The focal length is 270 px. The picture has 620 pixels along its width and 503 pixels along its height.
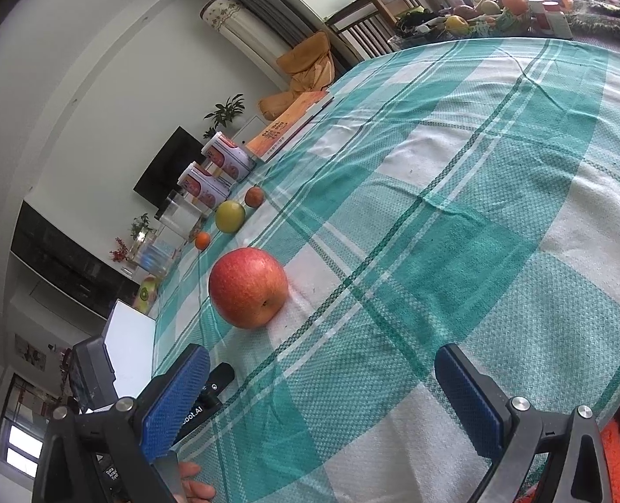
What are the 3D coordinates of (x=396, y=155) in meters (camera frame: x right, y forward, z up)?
(0.083, 0.241, 0.094)

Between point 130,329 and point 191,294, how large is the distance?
0.170 metres

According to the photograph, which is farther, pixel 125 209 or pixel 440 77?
pixel 125 209

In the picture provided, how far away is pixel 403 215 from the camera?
0.191 meters

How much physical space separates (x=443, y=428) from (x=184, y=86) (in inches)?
126.98

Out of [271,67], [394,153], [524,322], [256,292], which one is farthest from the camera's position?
[271,67]

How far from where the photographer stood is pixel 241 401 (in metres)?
0.194

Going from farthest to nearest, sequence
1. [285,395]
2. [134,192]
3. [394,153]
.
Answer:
[134,192] → [394,153] → [285,395]

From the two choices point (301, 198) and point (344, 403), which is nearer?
point (344, 403)

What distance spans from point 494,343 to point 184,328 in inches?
15.18

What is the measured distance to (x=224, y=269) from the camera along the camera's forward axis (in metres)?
0.204

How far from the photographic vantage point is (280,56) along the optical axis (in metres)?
2.162

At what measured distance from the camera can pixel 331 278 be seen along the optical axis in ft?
0.683

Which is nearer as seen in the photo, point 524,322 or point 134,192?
point 524,322

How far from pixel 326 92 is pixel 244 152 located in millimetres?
230

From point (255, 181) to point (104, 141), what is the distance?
9.908 ft

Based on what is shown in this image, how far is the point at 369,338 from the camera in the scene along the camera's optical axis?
0.153m

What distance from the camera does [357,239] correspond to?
0.695ft

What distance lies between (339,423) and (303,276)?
0.131m

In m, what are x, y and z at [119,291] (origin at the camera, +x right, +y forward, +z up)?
(-2.444, 2.791, -0.471)

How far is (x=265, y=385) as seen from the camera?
0.187 metres

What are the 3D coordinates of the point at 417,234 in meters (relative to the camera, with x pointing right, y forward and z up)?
(0.072, 0.172, 0.012)

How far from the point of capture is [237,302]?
198 millimetres
